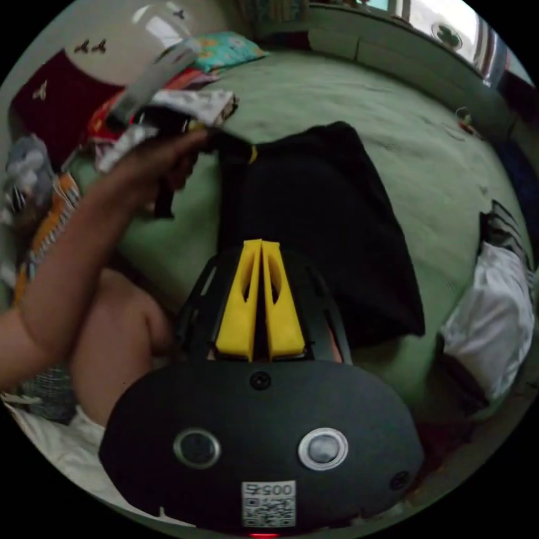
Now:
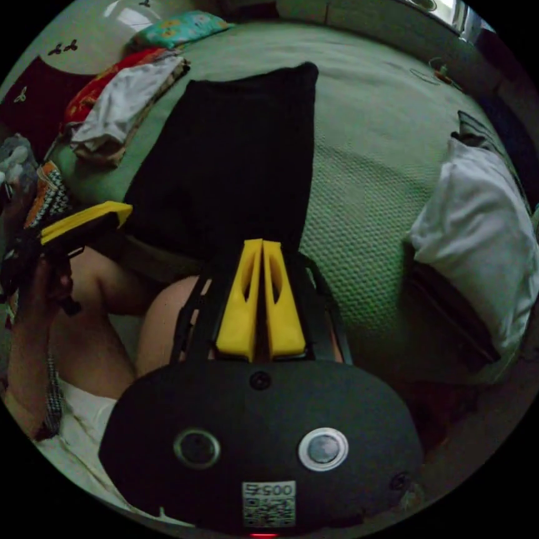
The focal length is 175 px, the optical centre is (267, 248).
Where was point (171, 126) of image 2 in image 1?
[231, 188]
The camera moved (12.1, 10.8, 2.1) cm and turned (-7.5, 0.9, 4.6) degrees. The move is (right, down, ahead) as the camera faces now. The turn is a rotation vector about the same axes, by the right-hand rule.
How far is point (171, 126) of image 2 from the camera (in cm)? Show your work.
Same point in image 1: (231, 188)
Lens distortion: too large to triangulate
Depth ≈ 29.0 cm
